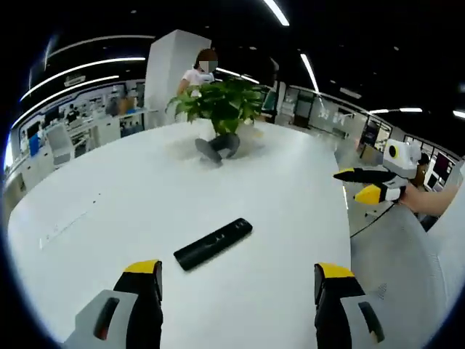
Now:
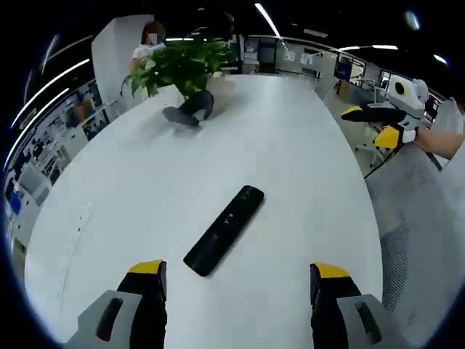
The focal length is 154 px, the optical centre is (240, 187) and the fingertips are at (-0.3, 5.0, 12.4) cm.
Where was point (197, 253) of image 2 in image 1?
[187, 252]
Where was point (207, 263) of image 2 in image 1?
[192, 261]
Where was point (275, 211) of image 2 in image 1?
[258, 242]
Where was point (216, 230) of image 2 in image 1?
[206, 241]
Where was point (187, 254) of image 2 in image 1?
[179, 250]
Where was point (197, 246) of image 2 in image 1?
[188, 247]
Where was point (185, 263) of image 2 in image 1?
[174, 256]
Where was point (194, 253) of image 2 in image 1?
[185, 251]
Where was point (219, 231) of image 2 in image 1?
[209, 242]
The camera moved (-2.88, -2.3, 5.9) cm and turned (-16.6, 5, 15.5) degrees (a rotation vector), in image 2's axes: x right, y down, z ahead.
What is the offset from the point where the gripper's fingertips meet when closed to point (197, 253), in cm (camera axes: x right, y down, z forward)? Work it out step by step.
Match in image 1: (187, 252)
Lens distortion: too large to triangulate
Depth by eye ~ 17.3 cm
Right of the camera ~ -5.4 cm
Down from the camera ~ 8.2 cm
Offset = (right, down, depth) - fingertips = (-5.4, 8.2, 17.3) - (-0.3, 5.0, 12.4) = (-5.1, 3.2, 4.9) cm
Would the fingertips close on that exact spot? no
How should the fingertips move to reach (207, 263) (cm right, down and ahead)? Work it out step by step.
Match in image 1: (192, 261)
Lens distortion: too large to triangulate
Depth by eye ~ 16.6 cm
Right of the camera ~ -4.0 cm
Down from the camera ~ 9.2 cm
Offset = (right, down, depth) - fingertips = (-4.0, 9.2, 16.6) - (-0.3, 5.0, 12.4) = (-3.7, 4.2, 4.2) cm
Would the fingertips close on that exact spot? no
